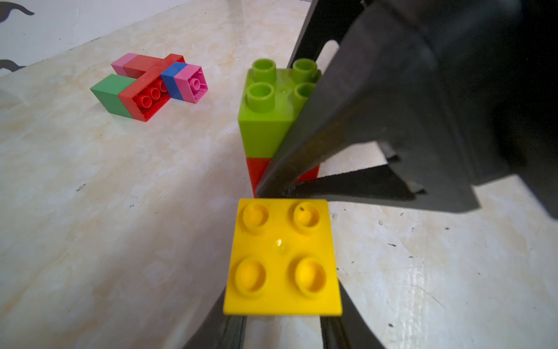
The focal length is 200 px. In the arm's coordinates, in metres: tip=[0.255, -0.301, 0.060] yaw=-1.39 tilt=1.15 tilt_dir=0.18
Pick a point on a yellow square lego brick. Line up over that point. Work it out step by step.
Yellow square lego brick: pixel (281, 256)
Spot straight below the gripper: (281, 277)
Offset right in the picture ≈ 0.001 m
Offset up in the picture ≈ -0.002 m
Picture right, in the arm's axes = (cos(yaw), sin(yaw)) = (cos(-1.39), sin(-1.39)) = (0.180, -0.984)
Picture up, in the arm's axes = (-sin(yaw), cos(yaw)) = (0.984, 0.180)
Move = offset right × picture right + offset up × picture up = 0.001 × (0.180, -0.984) + (-0.002) × (0.984, 0.180) = (-0.002, -0.001) m
Target = tip + move = (0.255, -0.301) + (-0.002, -0.001) = (0.253, -0.302) m
Length of the move = √((-0.002)² + (-0.001)²) = 0.002 m
Already lined up (within 0.02 m)? 0.002 < 0.02, so yes
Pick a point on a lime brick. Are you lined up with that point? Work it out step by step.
Lime brick: pixel (268, 111)
Spot straight below the gripper: (281, 277)
Offset right in the picture ≈ -0.004 m
Offset up in the picture ≈ 0.035 m
Picture right, in the arm's axes = (cos(yaw), sin(yaw)) = (cos(-1.39), sin(-1.39)) = (0.180, -0.984)
Picture up, in the arm's axes = (-sin(yaw), cos(yaw)) = (0.984, 0.180)
Move = offset right × picture right + offset up × picture up = -0.004 × (0.180, -0.984) + 0.035 × (0.984, 0.180) = (0.034, 0.010) m
Target = tip + move = (0.255, -0.301) + (0.034, 0.010) = (0.289, -0.291) m
Length of the move = √(0.034² + 0.010²) = 0.035 m
Lined up (within 0.02 m)? 0.035 ≥ 0.02, so no
